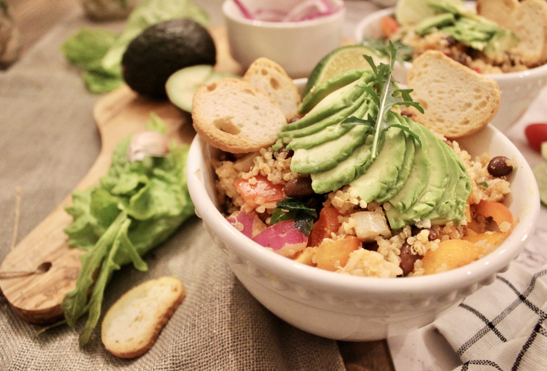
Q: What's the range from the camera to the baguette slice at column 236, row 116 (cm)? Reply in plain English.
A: Roughly 26.7 cm.
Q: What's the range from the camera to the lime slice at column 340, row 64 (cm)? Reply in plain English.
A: Roughly 28.8 cm.
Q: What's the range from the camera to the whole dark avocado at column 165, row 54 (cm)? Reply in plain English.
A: Roughly 43.6 cm.
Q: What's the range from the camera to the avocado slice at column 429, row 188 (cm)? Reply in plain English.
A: Roughly 23.1 cm.
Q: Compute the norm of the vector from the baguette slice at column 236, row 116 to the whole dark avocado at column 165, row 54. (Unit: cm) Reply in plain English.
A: I'd say 19.9 cm.
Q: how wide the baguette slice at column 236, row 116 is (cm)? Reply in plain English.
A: Somewhere near 4.9 cm.
